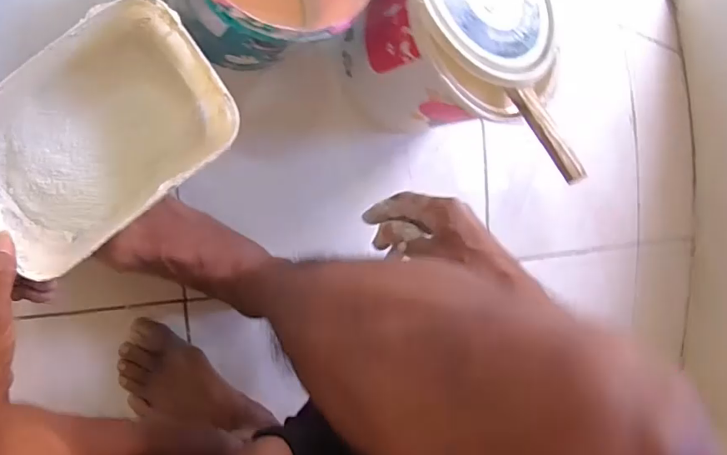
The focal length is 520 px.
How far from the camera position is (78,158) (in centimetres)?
35.2

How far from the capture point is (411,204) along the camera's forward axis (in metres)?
0.429

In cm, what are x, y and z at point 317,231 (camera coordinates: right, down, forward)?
(-5.2, 0.5, 59.1)

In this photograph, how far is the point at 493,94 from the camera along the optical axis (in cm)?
45.4

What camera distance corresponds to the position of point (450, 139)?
0.647m

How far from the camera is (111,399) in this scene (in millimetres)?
462

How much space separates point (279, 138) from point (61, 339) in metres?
0.319

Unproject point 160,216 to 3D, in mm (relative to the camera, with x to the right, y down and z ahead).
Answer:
(-179, -11, 432)

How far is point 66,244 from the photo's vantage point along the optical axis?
1.206ft

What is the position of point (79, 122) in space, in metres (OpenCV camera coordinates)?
(-0.215, -0.086, 0.349)

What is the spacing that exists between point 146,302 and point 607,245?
0.743m

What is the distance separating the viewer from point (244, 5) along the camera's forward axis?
1.820 feet

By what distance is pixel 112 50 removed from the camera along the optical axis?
355 mm

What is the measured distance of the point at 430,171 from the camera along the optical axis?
0.635 meters
